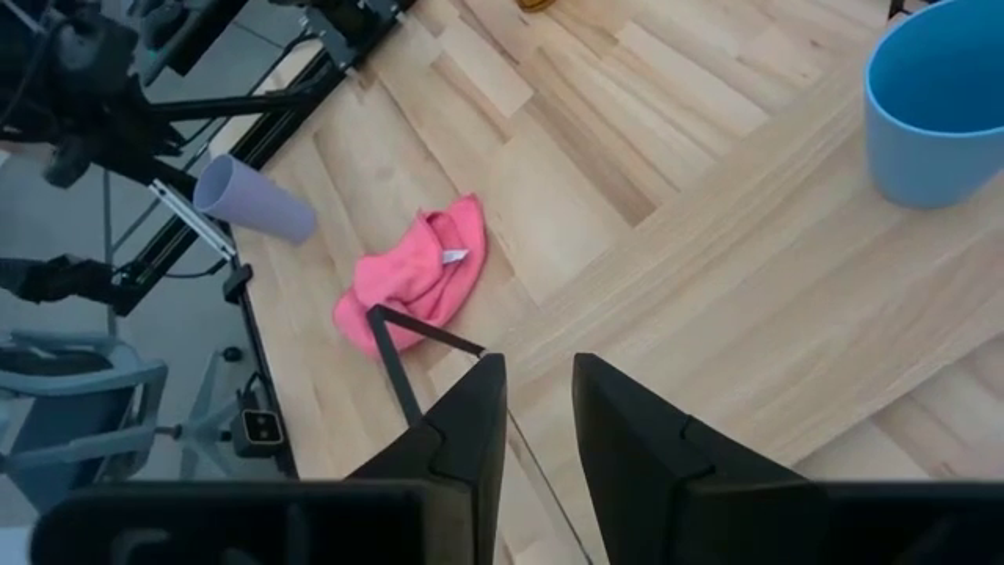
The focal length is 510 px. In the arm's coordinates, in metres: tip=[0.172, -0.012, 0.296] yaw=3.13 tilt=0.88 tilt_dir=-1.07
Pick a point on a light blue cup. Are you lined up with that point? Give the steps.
Light blue cup: pixel (935, 65)
Where the gripper would land, going straight down: (736, 451)
Error right in the image ~ 0.144 m
Error up in the image ~ 0.191 m
Image right, in the arm's axes = (cos(yaw), sin(yaw)) = (cos(3.13), sin(3.13)) = (-1.000, 0.012)
Image up, in the arm's axes = (-sin(yaw), cos(yaw)) = (-0.012, -1.000)
Move = error right * image right + error up * image up = 0.144 * (-1.000, 0.012) + 0.191 * (-0.012, -1.000) = (-0.146, -0.189) m
Goal = tip + move = (0.172, -0.012) + (-0.146, -0.189) = (0.026, -0.201) m
Length of the move = sqrt((-0.146)**2 + (-0.189)**2) = 0.239 m
Lined up (within 0.02 m)? 0.239 >= 0.02, so no
